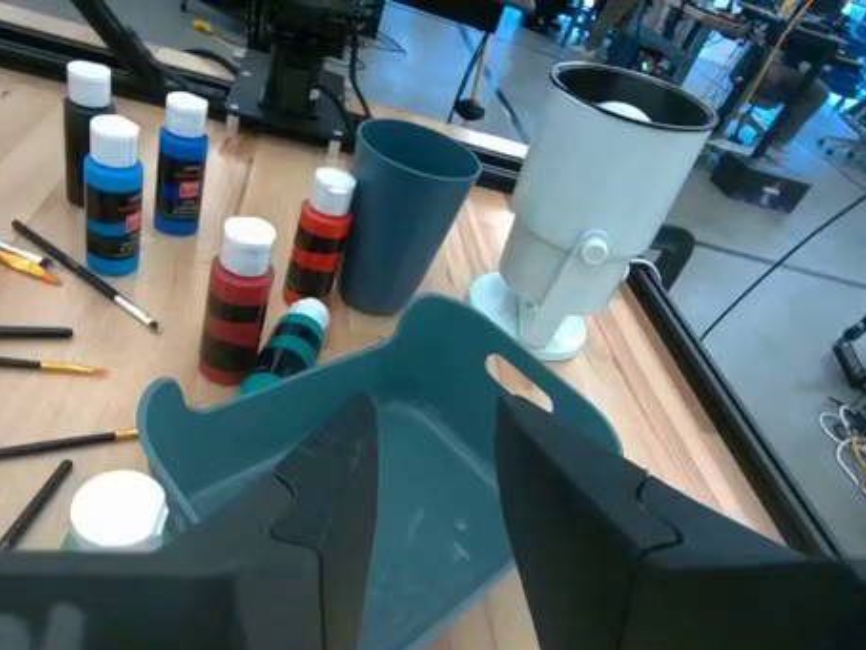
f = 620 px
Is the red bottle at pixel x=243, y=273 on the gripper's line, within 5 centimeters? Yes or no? No.
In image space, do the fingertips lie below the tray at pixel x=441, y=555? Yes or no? No.
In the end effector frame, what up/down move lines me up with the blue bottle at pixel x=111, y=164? Up: 2.8 centimeters.
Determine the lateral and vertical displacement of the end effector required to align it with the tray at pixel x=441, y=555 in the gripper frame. Right: 1.7 centimeters, down: 15.6 centimeters.
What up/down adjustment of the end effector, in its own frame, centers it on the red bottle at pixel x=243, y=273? Down: 2.2 centimeters.
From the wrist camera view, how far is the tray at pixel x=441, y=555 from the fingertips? 22.7 centimeters.
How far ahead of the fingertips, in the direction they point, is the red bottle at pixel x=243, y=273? 22.0 centimeters.
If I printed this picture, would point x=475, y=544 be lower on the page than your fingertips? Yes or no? Yes.
